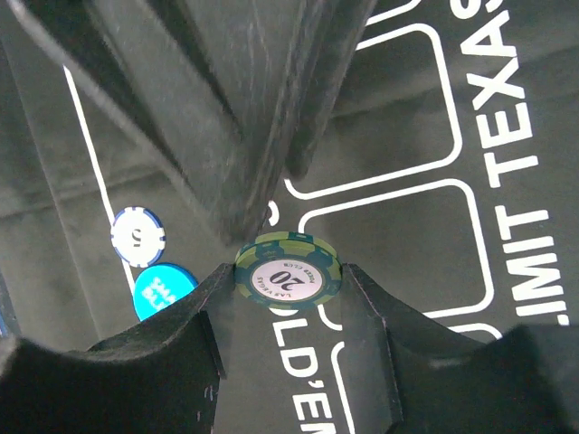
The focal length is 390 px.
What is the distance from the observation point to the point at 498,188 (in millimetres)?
192

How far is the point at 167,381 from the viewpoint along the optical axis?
0.07 m

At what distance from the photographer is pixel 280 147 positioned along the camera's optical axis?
0.10 metres

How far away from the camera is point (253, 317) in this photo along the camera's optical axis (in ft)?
0.80

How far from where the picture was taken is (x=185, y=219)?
0.808ft

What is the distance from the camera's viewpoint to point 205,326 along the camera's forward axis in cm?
9.5

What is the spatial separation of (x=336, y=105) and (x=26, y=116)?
21.5cm

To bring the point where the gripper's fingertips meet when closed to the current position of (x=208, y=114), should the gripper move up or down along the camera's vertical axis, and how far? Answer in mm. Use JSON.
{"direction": "up", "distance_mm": 45}

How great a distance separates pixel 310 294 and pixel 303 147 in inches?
2.21

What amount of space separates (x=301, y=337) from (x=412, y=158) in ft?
0.40

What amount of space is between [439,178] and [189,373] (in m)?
0.16

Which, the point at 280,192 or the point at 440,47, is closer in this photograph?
the point at 440,47

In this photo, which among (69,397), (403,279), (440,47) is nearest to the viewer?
(69,397)

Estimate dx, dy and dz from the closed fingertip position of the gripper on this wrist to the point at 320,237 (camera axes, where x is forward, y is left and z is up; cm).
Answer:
(7.4, -1.8, 0.9)

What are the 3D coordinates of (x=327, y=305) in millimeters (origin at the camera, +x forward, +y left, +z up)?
(227, -22, -51)

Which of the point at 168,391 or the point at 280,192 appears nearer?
the point at 168,391

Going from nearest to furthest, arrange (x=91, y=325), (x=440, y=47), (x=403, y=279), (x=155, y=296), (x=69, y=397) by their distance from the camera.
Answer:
(x=69, y=397)
(x=440, y=47)
(x=403, y=279)
(x=155, y=296)
(x=91, y=325)

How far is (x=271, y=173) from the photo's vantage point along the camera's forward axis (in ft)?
0.32

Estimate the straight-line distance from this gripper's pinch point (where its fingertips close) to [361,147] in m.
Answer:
0.09

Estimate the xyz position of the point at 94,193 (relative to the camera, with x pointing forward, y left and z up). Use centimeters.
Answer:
(26.4, 13.1, 1.6)

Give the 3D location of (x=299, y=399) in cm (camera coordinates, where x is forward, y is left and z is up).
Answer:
(24.3, -0.7, -11.4)

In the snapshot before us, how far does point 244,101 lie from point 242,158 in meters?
0.01

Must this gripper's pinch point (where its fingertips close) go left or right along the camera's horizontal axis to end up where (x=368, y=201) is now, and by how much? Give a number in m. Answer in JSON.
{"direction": "right", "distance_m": 0.043}

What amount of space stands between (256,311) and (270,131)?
170 millimetres

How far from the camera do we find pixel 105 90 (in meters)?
0.09

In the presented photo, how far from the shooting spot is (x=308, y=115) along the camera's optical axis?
143 millimetres

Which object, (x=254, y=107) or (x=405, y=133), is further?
(x=405, y=133)
